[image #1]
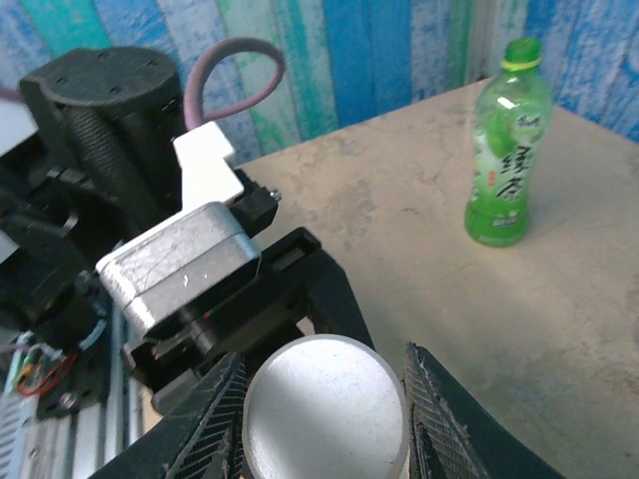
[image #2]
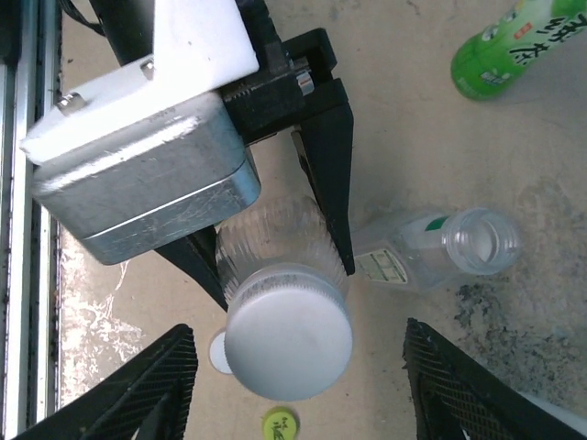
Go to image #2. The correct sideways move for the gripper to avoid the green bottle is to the left.
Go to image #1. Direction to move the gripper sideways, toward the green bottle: right.
